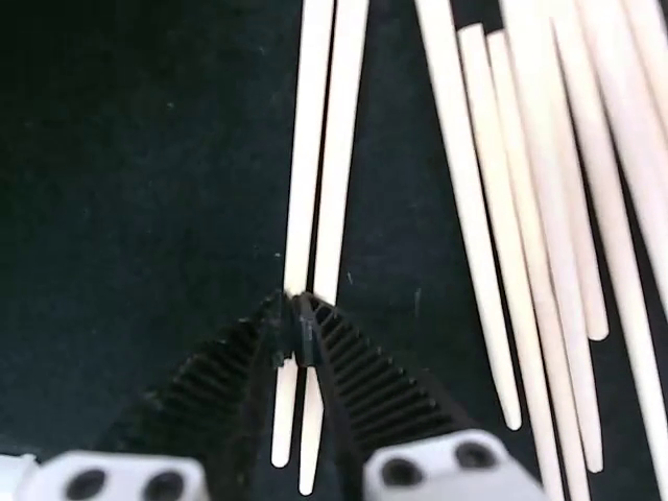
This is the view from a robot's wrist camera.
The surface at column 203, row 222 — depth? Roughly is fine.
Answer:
Around 12 cm.
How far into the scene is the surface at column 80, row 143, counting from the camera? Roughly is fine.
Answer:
Around 11 cm.
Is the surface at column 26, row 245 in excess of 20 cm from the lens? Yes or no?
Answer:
No.
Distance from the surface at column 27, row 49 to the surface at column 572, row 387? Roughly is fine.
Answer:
Around 16 cm.
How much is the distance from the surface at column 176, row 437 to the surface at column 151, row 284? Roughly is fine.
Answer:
Around 5 cm.
